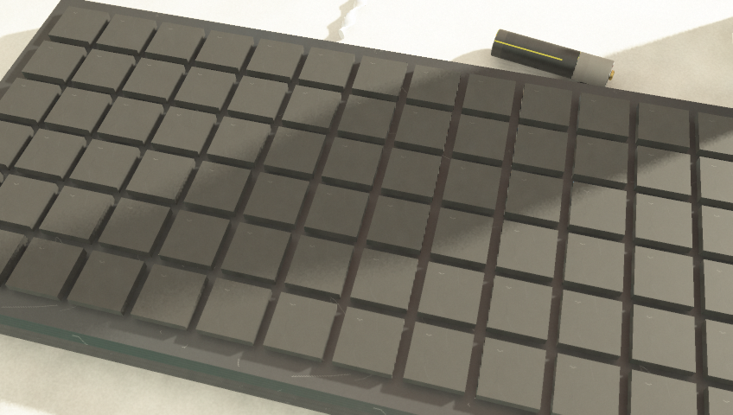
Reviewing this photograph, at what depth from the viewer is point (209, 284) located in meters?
0.191

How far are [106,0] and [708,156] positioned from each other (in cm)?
23.8

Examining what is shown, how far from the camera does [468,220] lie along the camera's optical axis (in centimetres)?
19.9

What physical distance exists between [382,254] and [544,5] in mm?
145

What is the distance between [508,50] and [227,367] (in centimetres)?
15.4

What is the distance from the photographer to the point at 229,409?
0.609ft

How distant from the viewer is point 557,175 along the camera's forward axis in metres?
0.211

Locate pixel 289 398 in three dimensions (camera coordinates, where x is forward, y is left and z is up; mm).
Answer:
(179, 21, -51)

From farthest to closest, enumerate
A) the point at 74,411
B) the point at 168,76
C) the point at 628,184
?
the point at 168,76, the point at 628,184, the point at 74,411

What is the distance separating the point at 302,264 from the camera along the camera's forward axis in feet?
0.628

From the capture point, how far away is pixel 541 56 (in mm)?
249

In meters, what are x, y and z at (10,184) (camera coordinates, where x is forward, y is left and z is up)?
(0.207, 0.110, 0.007)

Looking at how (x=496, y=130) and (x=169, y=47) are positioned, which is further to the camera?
(x=169, y=47)

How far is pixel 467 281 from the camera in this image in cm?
18.8

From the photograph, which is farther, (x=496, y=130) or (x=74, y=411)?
(x=496, y=130)

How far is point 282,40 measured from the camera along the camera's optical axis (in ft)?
0.808

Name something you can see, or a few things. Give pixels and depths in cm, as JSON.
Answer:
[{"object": "battery", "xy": [552, 58], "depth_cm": 24.8}]

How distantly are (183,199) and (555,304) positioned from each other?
0.115m
